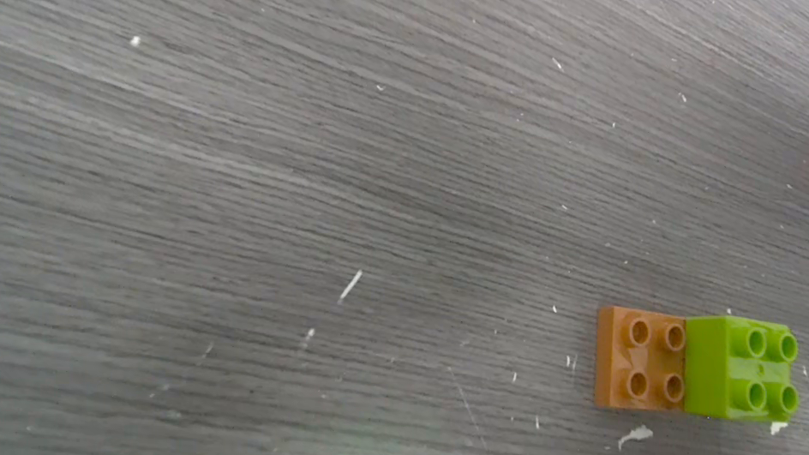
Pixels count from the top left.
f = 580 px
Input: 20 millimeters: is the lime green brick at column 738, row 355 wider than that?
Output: yep
